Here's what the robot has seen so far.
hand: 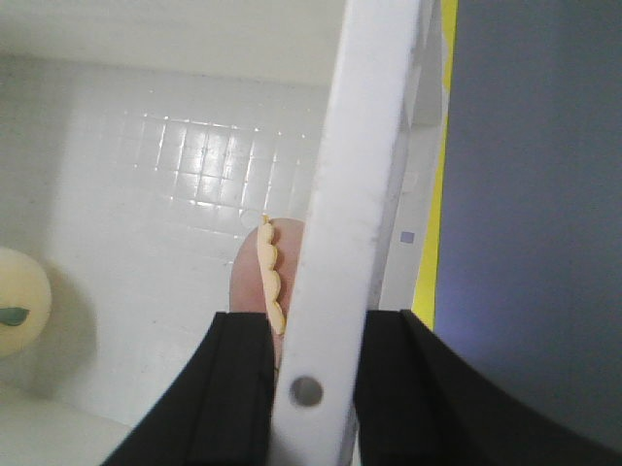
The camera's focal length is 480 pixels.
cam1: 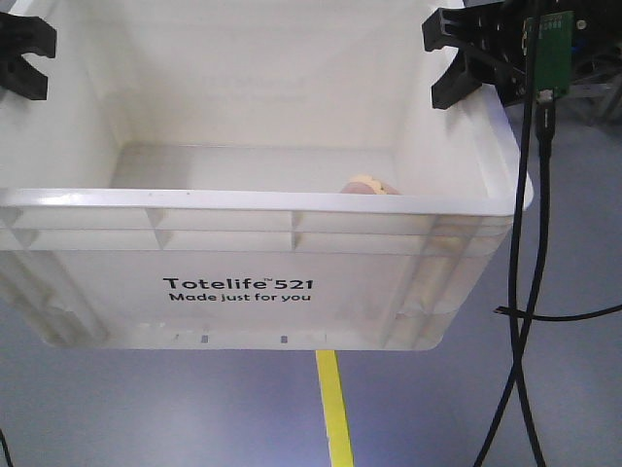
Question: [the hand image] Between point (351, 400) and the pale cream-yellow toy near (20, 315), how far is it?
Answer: 373 mm

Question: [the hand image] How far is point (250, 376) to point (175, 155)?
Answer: 345 mm

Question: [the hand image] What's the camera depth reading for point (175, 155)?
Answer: 407 mm

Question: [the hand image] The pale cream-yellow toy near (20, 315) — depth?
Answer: 370 mm

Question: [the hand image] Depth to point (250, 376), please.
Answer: 88 mm

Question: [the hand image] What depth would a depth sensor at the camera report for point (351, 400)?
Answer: 79 mm

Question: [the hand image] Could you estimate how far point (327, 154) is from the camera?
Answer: 84 mm

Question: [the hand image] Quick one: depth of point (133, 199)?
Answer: 422 mm

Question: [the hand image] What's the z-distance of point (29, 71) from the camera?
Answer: 549 mm

